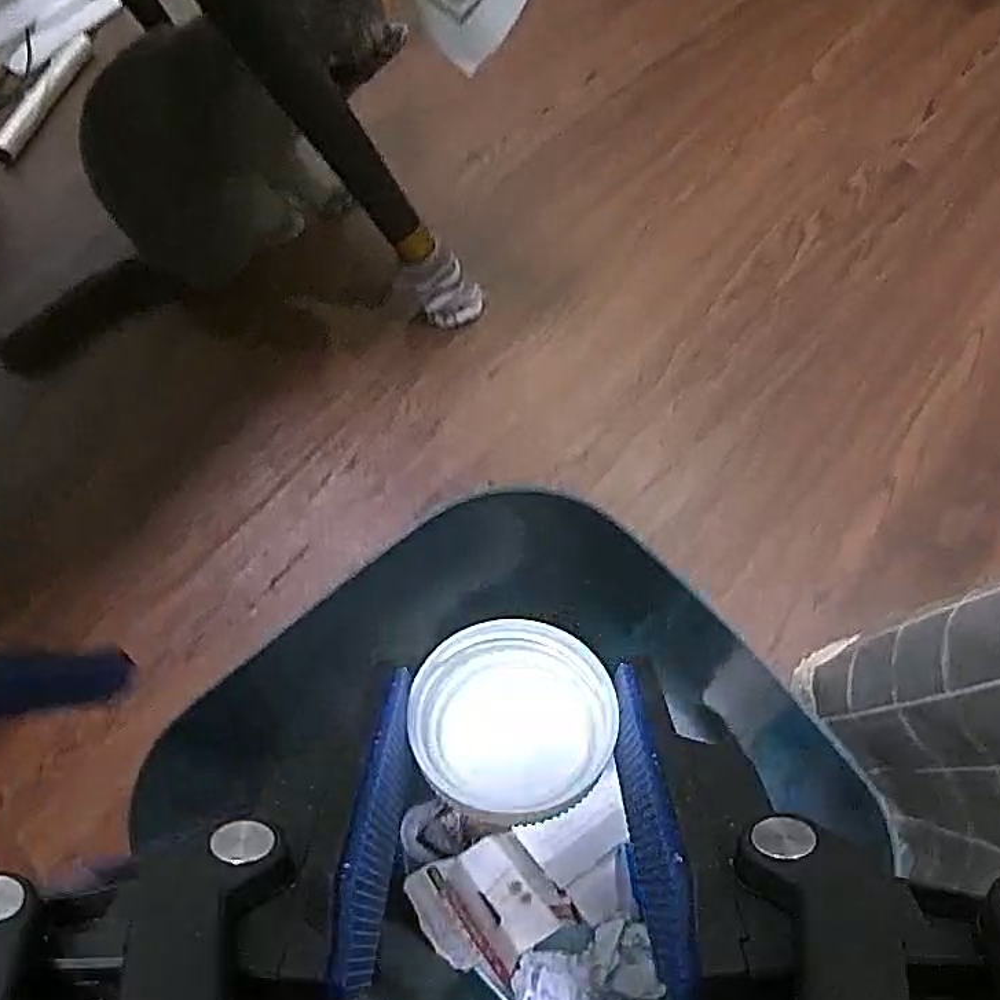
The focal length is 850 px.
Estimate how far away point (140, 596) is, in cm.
63.0
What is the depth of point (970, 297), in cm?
63.0
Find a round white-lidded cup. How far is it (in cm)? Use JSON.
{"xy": [509, 710], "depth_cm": 12.2}
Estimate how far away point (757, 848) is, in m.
0.075
